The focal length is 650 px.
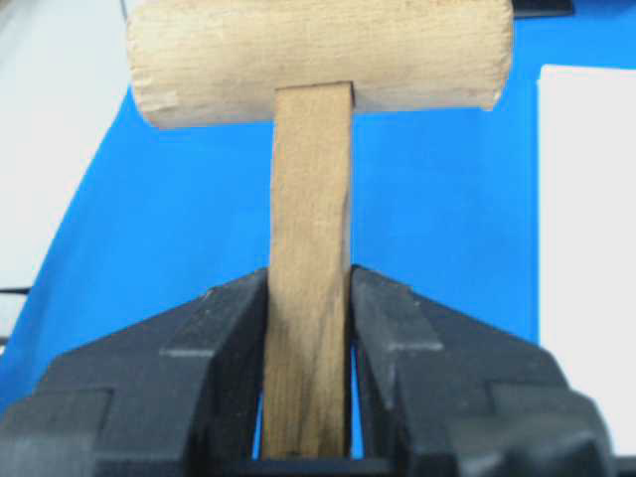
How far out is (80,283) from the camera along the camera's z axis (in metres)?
0.368

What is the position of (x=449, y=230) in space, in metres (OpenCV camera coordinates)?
(0.072, -0.007, 0.353)

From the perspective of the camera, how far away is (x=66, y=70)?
1.719 feet

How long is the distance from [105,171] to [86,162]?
0.057 meters

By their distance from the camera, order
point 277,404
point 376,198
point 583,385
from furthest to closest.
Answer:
1. point 376,198
2. point 583,385
3. point 277,404

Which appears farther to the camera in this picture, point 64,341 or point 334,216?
point 64,341

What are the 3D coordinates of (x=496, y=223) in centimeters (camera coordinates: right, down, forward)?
(9.7, -1.0, 35.0)

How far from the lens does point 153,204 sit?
38.9cm

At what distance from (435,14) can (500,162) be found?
0.761ft

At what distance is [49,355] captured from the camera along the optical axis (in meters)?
0.347

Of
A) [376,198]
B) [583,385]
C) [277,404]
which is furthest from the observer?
[376,198]

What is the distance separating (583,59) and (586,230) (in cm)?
12.6

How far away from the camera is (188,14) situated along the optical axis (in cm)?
15.5

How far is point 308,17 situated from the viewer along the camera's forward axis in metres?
0.153

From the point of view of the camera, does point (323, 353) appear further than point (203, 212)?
No

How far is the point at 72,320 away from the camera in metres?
0.355

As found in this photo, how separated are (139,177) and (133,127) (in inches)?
1.71

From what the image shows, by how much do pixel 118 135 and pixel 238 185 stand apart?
0.335ft

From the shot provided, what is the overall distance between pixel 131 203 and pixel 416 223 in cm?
17.3

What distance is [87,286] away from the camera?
1.198 ft

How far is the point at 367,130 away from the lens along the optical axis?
396mm

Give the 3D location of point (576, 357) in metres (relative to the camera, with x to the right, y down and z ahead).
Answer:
(0.122, 0.054, 0.303)

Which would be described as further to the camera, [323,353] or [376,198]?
[376,198]
